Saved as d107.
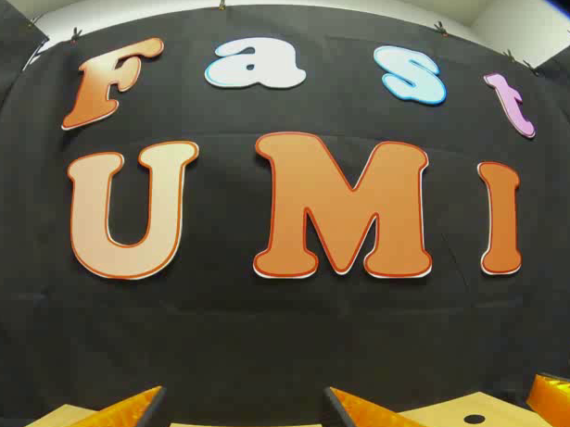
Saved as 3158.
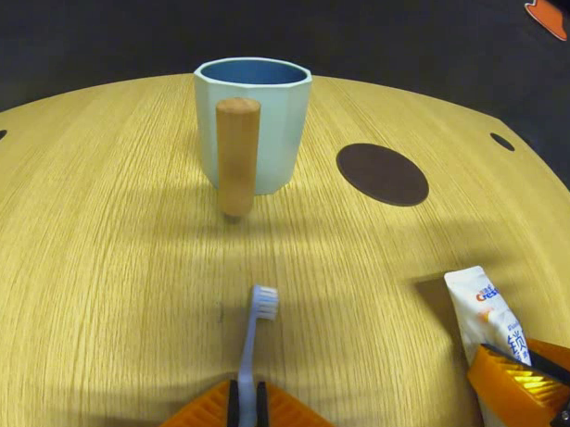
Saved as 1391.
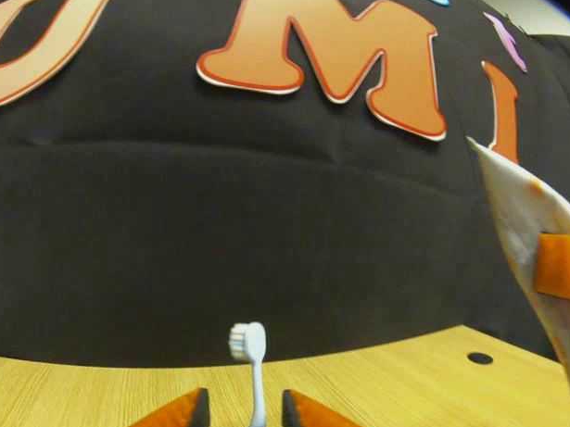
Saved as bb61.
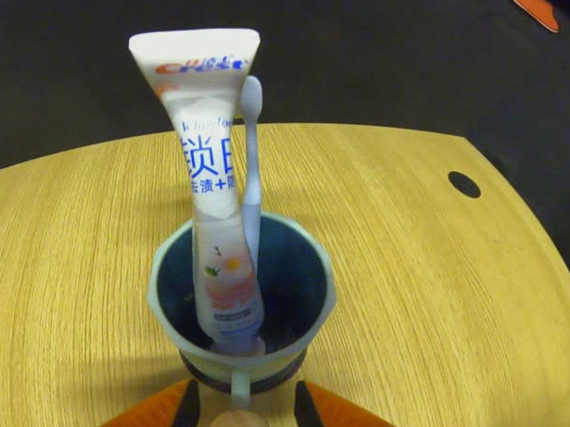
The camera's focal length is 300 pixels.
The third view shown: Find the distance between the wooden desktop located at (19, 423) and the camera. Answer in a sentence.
The distance between the lens and the wooden desktop located at (19, 423) is 122 millimeters.

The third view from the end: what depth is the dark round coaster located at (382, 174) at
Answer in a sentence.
The dark round coaster located at (382, 174) has a depth from the camera of 284 millimeters.

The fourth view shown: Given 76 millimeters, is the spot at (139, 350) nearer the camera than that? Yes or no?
no

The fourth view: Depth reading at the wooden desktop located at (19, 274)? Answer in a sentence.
Relative to the camera, the wooden desktop located at (19, 274) sits at a depth of 211 millimeters.

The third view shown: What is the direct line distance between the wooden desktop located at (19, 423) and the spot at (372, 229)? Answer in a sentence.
As the crow flies, the wooden desktop located at (19, 423) to the spot at (372, 229) is 504 millimeters.

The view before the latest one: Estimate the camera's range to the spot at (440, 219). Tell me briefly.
The spot at (440, 219) is at a depth of 443 millimeters.

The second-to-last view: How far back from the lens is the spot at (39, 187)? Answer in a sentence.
Along the camera's viewing axis, the spot at (39, 187) is 225 millimeters out.

